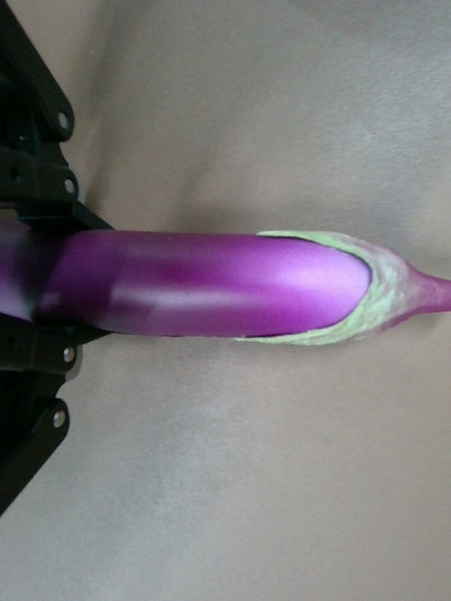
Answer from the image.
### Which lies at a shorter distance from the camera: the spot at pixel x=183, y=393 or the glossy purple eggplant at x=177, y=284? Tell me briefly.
The closer one is the glossy purple eggplant at x=177, y=284.

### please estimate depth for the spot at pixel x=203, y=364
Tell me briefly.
I'd say 0.149 meters.

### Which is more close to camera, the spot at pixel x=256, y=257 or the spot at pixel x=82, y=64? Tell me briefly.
The spot at pixel x=256, y=257 is closer.

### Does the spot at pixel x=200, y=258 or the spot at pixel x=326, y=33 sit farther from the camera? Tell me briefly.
Probably the spot at pixel x=326, y=33.

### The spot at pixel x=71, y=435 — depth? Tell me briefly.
Estimated at 0.163 meters.

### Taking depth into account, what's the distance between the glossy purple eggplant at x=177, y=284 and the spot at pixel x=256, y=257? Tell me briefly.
I get 0.024 meters.

